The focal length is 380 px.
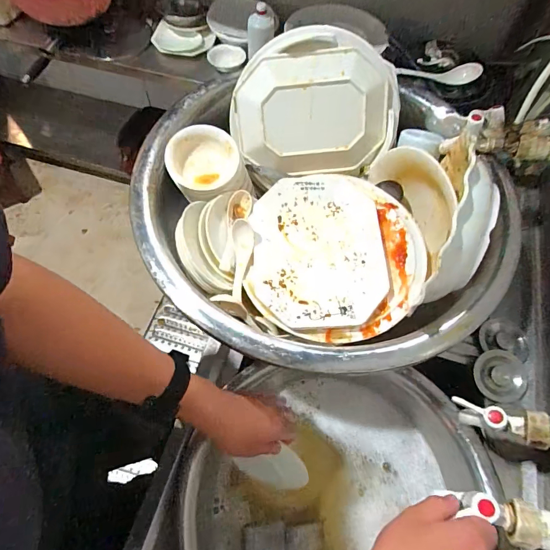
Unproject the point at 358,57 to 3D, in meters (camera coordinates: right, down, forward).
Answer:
(0.132, -0.345, 0.607)

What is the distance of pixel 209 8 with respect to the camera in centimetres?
123.6

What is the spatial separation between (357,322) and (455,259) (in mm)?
154

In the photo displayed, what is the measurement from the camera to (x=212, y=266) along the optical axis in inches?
22.84

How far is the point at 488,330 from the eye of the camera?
678mm

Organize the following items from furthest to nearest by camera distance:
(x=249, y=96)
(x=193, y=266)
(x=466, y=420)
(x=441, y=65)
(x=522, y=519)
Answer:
1. (x=441, y=65)
2. (x=249, y=96)
3. (x=193, y=266)
4. (x=466, y=420)
5. (x=522, y=519)

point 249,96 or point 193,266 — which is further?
point 249,96

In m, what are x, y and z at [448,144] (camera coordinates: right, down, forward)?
(0.286, -0.216, 0.630)

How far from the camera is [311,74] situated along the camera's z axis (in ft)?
2.01

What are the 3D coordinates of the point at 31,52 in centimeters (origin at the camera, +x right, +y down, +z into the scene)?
(-85.3, -78.2, 134.2)

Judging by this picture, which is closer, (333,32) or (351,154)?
(333,32)

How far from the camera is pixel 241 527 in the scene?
2.008 feet

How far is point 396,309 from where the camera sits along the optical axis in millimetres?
566

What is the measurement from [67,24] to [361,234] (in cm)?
123.1

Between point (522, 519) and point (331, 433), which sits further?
point (331, 433)

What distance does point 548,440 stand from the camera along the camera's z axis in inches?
17.39

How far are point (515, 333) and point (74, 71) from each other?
1.55 metres

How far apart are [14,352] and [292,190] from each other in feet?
1.48

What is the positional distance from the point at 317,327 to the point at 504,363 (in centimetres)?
33.9

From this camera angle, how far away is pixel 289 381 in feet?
2.31

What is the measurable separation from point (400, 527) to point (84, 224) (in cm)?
174.7

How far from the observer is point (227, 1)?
1.22 meters

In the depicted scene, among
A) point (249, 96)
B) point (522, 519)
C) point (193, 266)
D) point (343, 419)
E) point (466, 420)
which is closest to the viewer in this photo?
point (522, 519)
